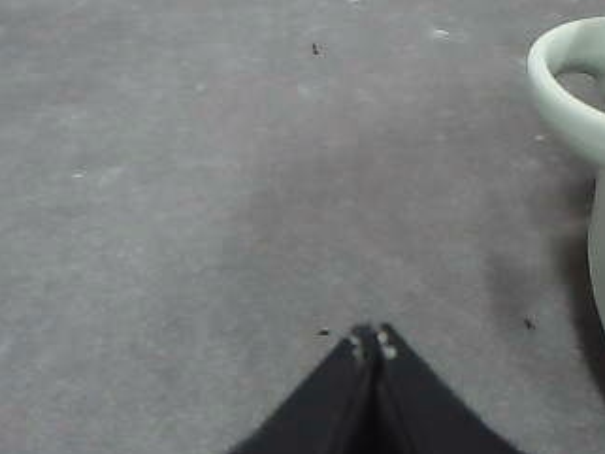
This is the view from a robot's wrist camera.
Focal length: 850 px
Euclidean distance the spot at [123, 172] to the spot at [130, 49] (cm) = 14.3
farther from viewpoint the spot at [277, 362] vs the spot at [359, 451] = spot at [277, 362]
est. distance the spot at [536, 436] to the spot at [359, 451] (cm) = 17.2
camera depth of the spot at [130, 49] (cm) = 52.4
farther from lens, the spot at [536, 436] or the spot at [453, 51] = spot at [453, 51]
